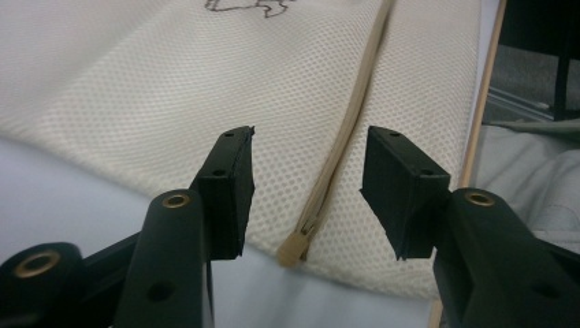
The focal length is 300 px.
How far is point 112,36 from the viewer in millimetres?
213

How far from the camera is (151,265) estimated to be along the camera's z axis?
56mm

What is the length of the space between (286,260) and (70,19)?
0.792 ft

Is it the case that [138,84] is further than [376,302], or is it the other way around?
[138,84]

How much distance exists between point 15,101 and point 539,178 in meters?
0.369

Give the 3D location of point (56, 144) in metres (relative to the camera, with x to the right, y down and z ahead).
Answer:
(-0.131, -0.011, 0.166)

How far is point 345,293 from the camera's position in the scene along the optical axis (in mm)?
137

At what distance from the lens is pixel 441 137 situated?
0.186m

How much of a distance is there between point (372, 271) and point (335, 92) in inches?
4.36

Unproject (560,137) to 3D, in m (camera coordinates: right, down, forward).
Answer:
(0.239, -0.023, 0.259)

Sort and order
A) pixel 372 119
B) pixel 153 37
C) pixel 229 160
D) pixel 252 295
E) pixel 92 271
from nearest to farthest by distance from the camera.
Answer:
pixel 92 271
pixel 229 160
pixel 252 295
pixel 372 119
pixel 153 37

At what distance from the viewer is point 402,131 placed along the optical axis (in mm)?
180

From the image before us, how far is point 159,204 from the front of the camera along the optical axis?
0.074 meters

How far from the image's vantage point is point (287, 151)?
0.170m

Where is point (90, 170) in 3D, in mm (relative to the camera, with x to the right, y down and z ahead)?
(-109, 4, 163)

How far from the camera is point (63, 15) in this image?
22.6 cm

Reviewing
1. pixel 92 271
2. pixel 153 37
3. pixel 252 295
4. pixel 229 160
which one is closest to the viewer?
pixel 92 271

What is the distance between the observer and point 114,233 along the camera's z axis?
0.479ft

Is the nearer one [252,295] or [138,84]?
[252,295]

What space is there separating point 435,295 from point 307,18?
20.8 centimetres

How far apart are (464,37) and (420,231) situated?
0.762 feet

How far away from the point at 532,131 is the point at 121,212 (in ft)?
1.143
